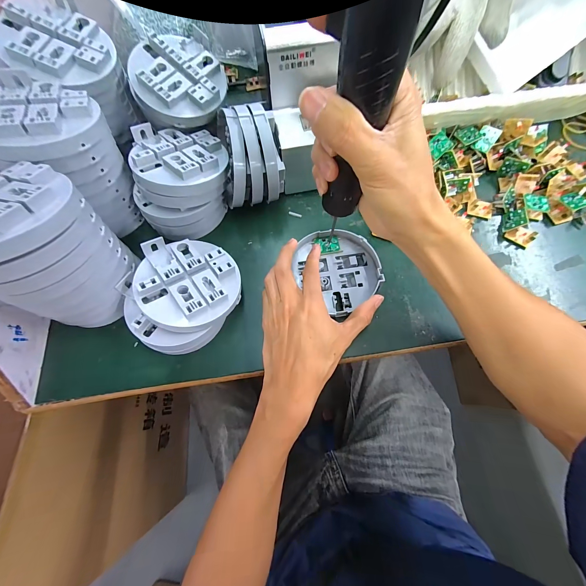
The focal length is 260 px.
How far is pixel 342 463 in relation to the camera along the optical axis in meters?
0.413

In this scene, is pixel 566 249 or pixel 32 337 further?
pixel 566 249

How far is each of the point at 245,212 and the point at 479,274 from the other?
0.900 ft

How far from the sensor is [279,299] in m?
0.269

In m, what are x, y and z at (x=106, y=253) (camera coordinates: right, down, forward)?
(-0.176, -0.038, 0.243)

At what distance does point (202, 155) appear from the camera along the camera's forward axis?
28.2cm

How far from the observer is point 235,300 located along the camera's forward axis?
0.277 m

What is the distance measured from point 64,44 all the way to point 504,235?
0.535 m

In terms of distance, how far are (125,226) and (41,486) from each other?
41.1 cm

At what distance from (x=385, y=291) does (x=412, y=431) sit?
27.1 cm

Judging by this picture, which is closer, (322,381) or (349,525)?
(322,381)

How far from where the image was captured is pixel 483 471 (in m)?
0.801

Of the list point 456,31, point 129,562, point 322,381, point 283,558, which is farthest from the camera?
point 129,562

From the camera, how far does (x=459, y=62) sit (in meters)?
0.327

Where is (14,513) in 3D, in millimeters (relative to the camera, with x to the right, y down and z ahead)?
(-374, 295, 346)

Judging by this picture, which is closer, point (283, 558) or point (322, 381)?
point (322, 381)

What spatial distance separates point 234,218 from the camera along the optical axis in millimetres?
348

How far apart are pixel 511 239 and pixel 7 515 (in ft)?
2.428

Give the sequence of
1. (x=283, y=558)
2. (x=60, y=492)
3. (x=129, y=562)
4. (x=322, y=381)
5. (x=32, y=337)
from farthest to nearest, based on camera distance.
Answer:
(x=129, y=562), (x=60, y=492), (x=283, y=558), (x=32, y=337), (x=322, y=381)

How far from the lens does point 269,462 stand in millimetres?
228

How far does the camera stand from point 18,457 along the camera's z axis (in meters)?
0.356

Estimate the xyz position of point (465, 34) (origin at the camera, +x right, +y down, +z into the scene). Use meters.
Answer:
(0.208, -0.312, 0.311)

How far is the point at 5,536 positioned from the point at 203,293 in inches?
17.02
